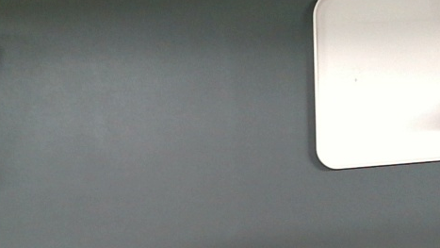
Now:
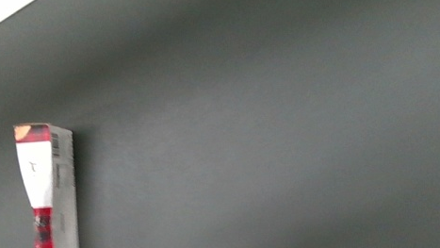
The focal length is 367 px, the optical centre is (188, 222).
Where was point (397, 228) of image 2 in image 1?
[198, 226]
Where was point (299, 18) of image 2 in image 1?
[186, 39]
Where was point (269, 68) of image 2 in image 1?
[152, 66]
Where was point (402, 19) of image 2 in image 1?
[257, 76]
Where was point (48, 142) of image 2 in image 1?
out of view
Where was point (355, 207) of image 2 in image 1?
[175, 198]
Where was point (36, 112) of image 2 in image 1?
out of view
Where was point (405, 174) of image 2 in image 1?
[218, 189]
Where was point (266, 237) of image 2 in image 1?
[102, 193]
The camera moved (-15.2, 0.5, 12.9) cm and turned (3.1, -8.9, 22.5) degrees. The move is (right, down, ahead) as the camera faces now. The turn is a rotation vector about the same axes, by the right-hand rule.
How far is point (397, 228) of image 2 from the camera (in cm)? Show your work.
Match in image 1: (198, 226)
Lens distortion: small
Without the rotation = (198, 226) rotated by (-3.1, 8.9, -22.5) degrees = (259, 230)
Disparity in x = 259 - 397 = -138 px
Pixels from centre = 259 - 188 = 71 px
Depth = (focal length * move right - pixels from centre * move ahead) / disparity = (367 * (-15.2) - 71 * 12.9) / (-138) = (-5578.4 - 915.9) / (-138) = -6494.3 / (-138) = 47.1 cm
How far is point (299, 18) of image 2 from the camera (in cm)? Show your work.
Match in image 1: (186, 39)
Lens distortion: small
Without the rotation = (186, 39) rotated by (-3.1, 8.9, -22.5) degrees = (177, 67)
Disparity in x = 177 - 299 = -122 px
Pixels from centre = 177 - 188 = -11 px
Depth = (focal length * move right - pixels from centre * move ahead) / disparity = (367 * (-15.2) - (-11) * 12.9) / (-122) = (-5578.4 - (-141.9)) / (-122) = -5436.5 / (-122) = 44.6 cm
